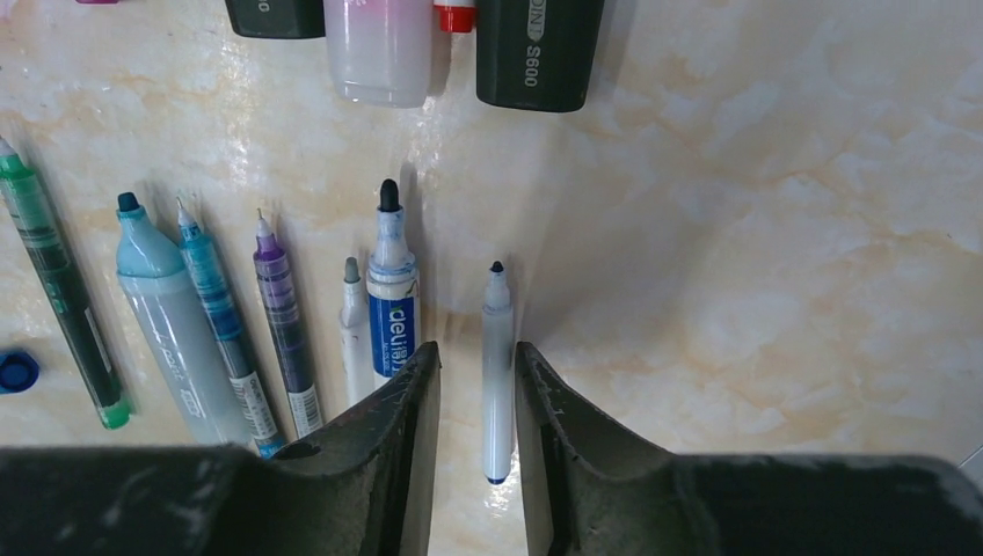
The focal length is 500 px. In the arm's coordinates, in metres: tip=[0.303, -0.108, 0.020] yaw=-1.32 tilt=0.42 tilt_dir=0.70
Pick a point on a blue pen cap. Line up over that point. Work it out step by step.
Blue pen cap: pixel (19, 365)
Where the gripper would land: (479, 346)
Gap right in the image ~ -0.195 m
Gap up in the image ~ -0.040 m
Image right, in the arm's axes = (cos(yaw), sin(yaw)) = (cos(-1.32), sin(-1.32)) = (0.248, -0.969)
Image up, in the arm's axes = (-sin(yaw), cos(yaw)) = (0.969, 0.248)
Move = gap right * image right + gap up * image up = -0.195 * (0.248, -0.969) + (-0.040) * (0.969, 0.248) = (-0.087, 0.179) m
Goal = tip + move = (0.303, -0.108) + (-0.087, 0.179) = (0.216, 0.071) m
Length of the move = sqrt((-0.087)**2 + 0.179**2) = 0.199 m
Lined up to begin with (within 0.02 m)? 0.199 >= 0.02, so no
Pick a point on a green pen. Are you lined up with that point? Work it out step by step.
Green pen: pixel (29, 205)
Where the gripper would land: (479, 346)
Gap right in the image ~ -0.146 m
Gap up in the image ~ 0.034 m
Image right, in the arm's axes = (cos(yaw), sin(yaw)) = (cos(-1.32), sin(-1.32)) = (0.248, -0.969)
Image up, in the arm's axes = (-sin(yaw), cos(yaw)) = (0.969, 0.248)
Move = gap right * image right + gap up * image up = -0.146 * (0.248, -0.969) + 0.034 * (0.969, 0.248) = (-0.003, 0.150) m
Goal = tip + move = (0.303, -0.108) + (-0.003, 0.150) = (0.300, 0.042) m
Length of the move = sqrt((-0.003)**2 + 0.150**2) = 0.150 m
Lined up (within 0.02 m)? 0.150 >= 0.02, so no
